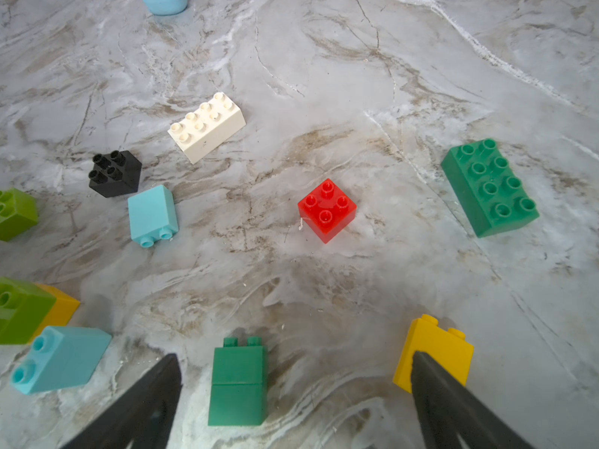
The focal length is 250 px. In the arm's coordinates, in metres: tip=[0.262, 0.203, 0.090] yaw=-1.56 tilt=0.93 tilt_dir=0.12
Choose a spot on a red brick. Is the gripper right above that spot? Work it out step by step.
Red brick: at (326, 210)
Where the gripper would land: (314, 362)
Gap right in the image ~ 0.012 m
Gap up in the image ~ 0.090 m
Image right, in the arm's axes = (cos(yaw), sin(yaw)) = (cos(-1.56), sin(-1.56)) = (0.011, -1.000)
Image up, in the arm's axes = (-sin(yaw), cos(yaw)) = (1.000, 0.011)
Move = gap right * image right + gap up * image up = 0.012 * (0.011, -1.000) + 0.090 * (1.000, 0.011) = (0.090, -0.011) m
Target = tip + move = (0.262, 0.203) + (0.090, -0.011) = (0.352, 0.192) m
Length of the move = sqrt(0.090**2 + (-0.011)**2) = 0.091 m
Lined up (within 0.02 m)? 0.091 >= 0.02, so no
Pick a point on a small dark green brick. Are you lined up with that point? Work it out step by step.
Small dark green brick: at (237, 383)
Where the gripper would land: (314, 362)
Gap right in the image ~ -0.045 m
Gap up in the image ~ -0.011 m
Image right, in the arm's axes = (cos(yaw), sin(yaw)) = (cos(-1.56), sin(-1.56)) = (0.011, -1.000)
Image up, in the arm's axes = (-sin(yaw), cos(yaw)) = (1.000, 0.011)
Move = gap right * image right + gap up * image up = -0.045 * (0.011, -1.000) + (-0.011) * (1.000, 0.011) = (-0.011, 0.045) m
Target = tip + move = (0.262, 0.203) + (-0.011, 0.045) = (0.251, 0.248) m
Length of the move = sqrt((-0.011)**2 + 0.045**2) = 0.046 m
Lined up (within 0.02 m)? 0.046 >= 0.02, so no
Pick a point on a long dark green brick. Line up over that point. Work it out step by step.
Long dark green brick: at (490, 186)
Where the gripper would land: (314, 362)
Gap right in the image ~ 0.125 m
Gap up in the image ~ 0.103 m
Image right, in the arm's axes = (cos(yaw), sin(yaw)) = (cos(-1.56), sin(-1.56)) = (0.011, -1.000)
Image up, in the arm's axes = (-sin(yaw), cos(yaw)) = (1.000, 0.011)
Move = gap right * image right + gap up * image up = 0.125 * (0.011, -1.000) + 0.103 * (1.000, 0.011) = (0.104, -0.124) m
Target = tip + move = (0.262, 0.203) + (0.104, -0.124) = (0.366, 0.079) m
Length of the move = sqrt(0.104**2 + (-0.124)**2) = 0.162 m
Lined up before moving (within 0.02 m)? 0.162 >= 0.02, so no
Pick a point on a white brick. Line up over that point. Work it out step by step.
White brick: at (208, 127)
Where the gripper would land: (314, 362)
Gap right in the image ~ -0.091 m
Gap up in the image ~ 0.177 m
Image right, in the arm's axes = (cos(yaw), sin(yaw)) = (cos(-1.56), sin(-1.56)) = (0.011, -1.000)
Image up, in the arm's axes = (-sin(yaw), cos(yaw)) = (1.000, 0.011)
Move = gap right * image right + gap up * image up = -0.091 * (0.011, -1.000) + 0.177 * (1.000, 0.011) = (0.176, 0.093) m
Target = tip + move = (0.262, 0.203) + (0.176, 0.093) = (0.438, 0.296) m
Length of the move = sqrt(0.176**2 + 0.093**2) = 0.199 m
Lined up before moving (within 0.02 m)? 0.199 >= 0.02, so no
